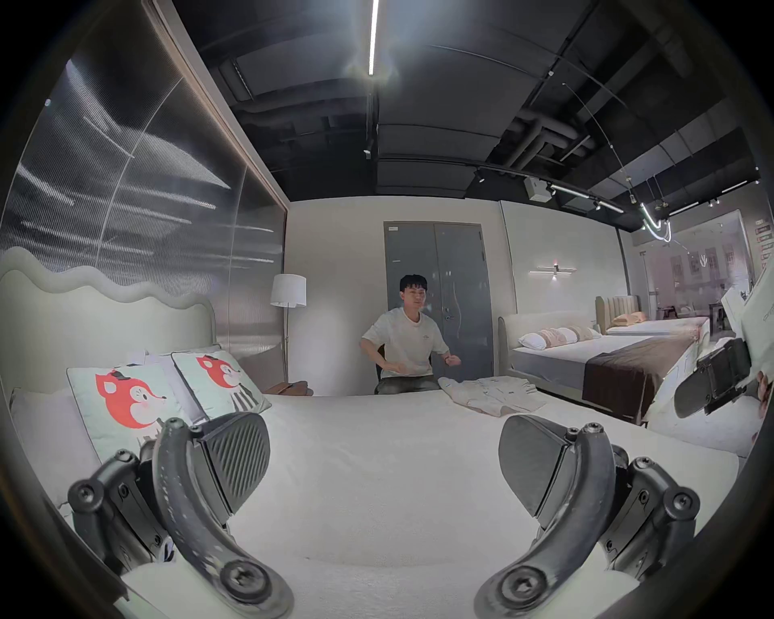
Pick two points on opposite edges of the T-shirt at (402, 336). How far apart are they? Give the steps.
Actual size ~ 52.3 cm
Edges: (390, 310), (421, 375)
Size in pixels = sqrt((421 - 390)**2 + (375 - 310)**2) = 72 px
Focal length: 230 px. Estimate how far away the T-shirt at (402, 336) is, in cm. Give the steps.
Distance = focal length * actual size / size in pixels = 230 * 52.3 / 72 = 167.1 cm
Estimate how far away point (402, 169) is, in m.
2.47
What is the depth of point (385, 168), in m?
2.43
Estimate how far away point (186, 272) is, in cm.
107.0
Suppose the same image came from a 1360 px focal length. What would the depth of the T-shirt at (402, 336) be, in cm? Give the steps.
Distance = focal length * actual size / size in pixels = 1360 * 52.3 / 72 = 987.9 cm
